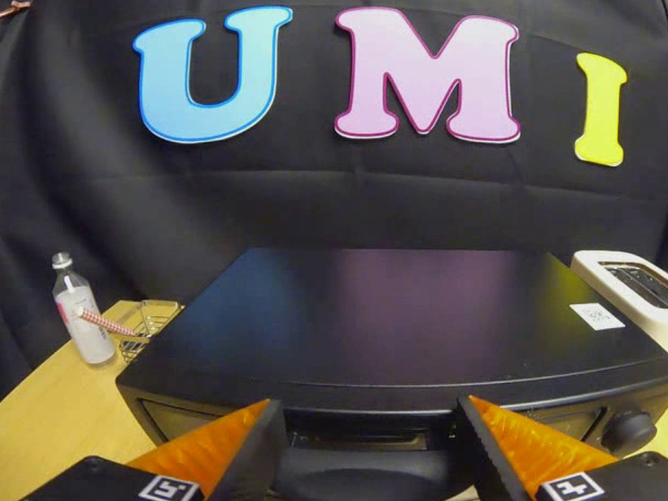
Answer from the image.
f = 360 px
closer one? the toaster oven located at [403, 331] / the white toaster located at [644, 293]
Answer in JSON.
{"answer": "toaster oven"}
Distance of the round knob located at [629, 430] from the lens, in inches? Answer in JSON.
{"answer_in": 4.9}
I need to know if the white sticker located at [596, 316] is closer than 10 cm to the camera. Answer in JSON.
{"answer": false}
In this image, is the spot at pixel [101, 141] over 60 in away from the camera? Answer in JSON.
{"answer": false}
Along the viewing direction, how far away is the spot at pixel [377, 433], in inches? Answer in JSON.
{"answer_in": 5.6}
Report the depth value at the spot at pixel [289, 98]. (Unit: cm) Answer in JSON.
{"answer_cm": 60.3}
